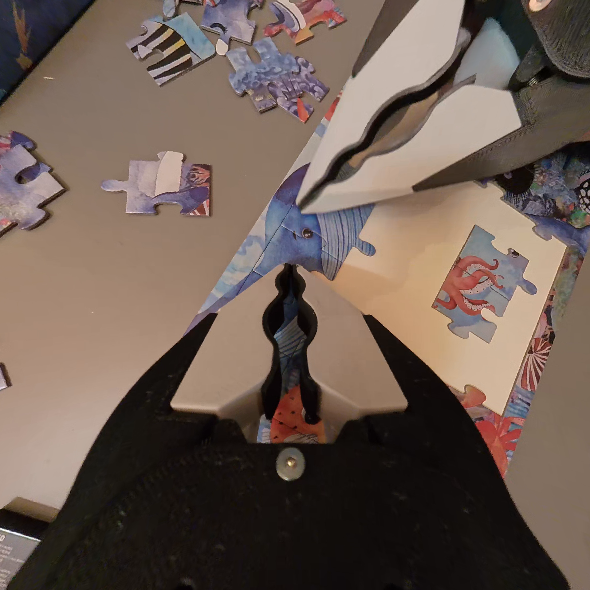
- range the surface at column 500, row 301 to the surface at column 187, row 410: 20.4 centimetres
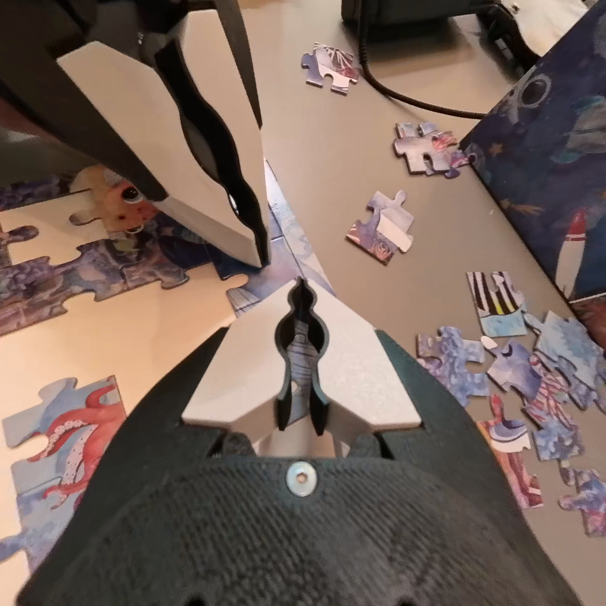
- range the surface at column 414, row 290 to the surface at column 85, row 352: 19.4 centimetres
